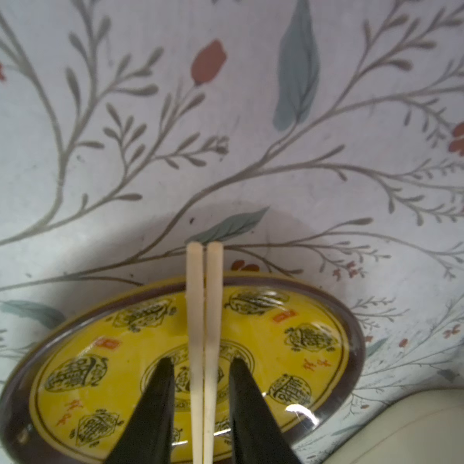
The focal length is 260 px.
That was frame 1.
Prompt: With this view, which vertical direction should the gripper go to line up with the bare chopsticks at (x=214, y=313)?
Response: Up.

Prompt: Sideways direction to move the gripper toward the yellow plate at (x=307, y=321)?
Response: Right.

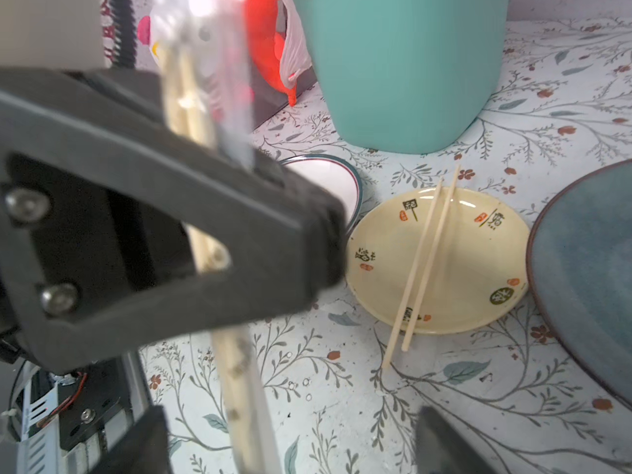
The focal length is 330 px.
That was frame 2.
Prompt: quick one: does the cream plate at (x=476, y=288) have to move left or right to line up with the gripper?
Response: Left.

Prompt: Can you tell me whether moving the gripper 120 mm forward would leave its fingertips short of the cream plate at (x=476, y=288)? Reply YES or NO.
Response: YES.

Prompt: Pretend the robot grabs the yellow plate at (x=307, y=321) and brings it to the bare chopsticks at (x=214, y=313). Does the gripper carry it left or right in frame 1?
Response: Left.

